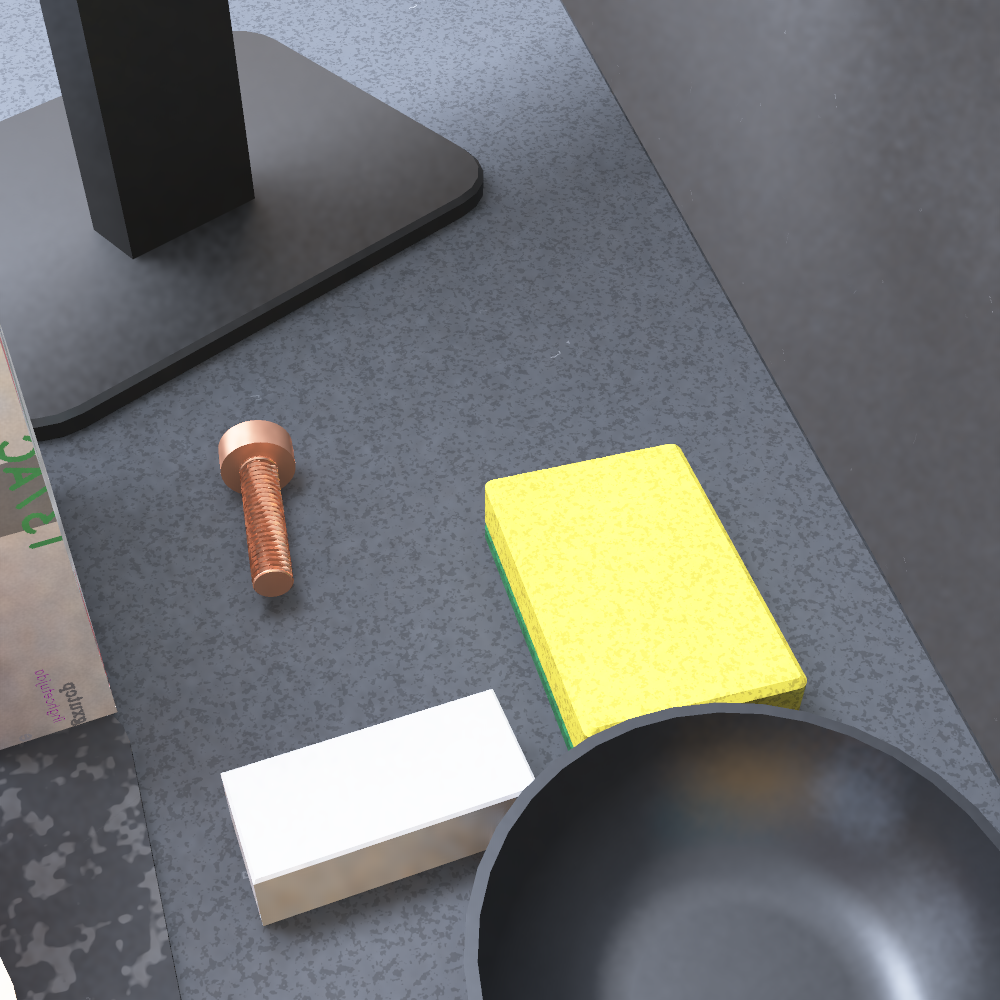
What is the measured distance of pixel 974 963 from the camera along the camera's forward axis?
1.049 ft

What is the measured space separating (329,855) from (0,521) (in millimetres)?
108

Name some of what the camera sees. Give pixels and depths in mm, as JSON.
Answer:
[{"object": "sponge", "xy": [633, 592], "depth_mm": 385}]

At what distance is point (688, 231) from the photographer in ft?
1.77

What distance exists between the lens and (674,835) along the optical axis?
34.9cm

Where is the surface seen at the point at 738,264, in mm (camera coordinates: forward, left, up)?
(906, -153, 151)

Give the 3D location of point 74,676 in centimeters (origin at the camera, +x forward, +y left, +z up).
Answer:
(36.5, 11.0, -4.5)

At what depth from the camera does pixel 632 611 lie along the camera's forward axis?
0.38 m

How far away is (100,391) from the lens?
46.0 cm

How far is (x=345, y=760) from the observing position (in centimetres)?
35.0

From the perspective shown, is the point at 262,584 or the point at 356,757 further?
the point at 262,584

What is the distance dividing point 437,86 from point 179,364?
207 millimetres

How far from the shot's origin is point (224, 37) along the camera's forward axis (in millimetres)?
485

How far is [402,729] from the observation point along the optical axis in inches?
14.02

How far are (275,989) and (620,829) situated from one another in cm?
9.0

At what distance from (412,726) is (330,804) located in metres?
0.03

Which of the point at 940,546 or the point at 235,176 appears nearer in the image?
the point at 235,176

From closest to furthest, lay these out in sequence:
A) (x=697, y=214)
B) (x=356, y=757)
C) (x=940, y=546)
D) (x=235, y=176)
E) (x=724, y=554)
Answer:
1. (x=356, y=757)
2. (x=724, y=554)
3. (x=235, y=176)
4. (x=940, y=546)
5. (x=697, y=214)
